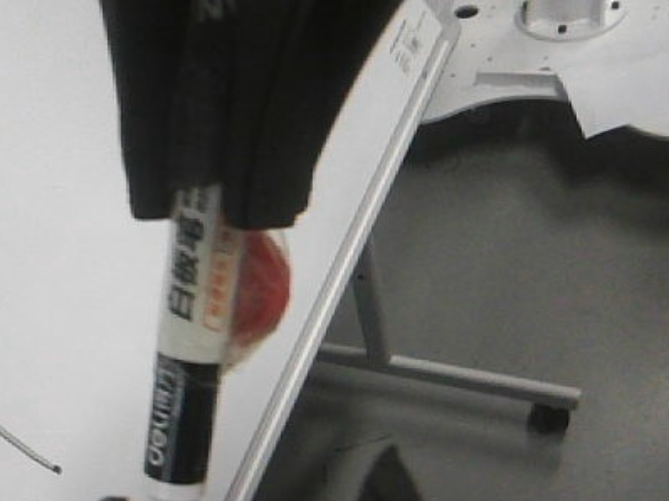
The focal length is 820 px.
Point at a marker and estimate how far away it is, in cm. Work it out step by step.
Pixel: (207, 244)
Edges: (153, 385), (216, 393)
Span in pixels = sqrt((216 - 153)^2 + (393 - 385)^2) = 64 px
Real span: about 1.3 cm
Depth = focal length * real span / span in pixels = 820 * 1.3 / 64 = 16.7 cm
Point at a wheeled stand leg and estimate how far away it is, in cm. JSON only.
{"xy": [553, 402], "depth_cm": 128.9}
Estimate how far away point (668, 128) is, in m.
1.669
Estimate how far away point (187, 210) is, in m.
0.153
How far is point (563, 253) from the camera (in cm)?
157.4
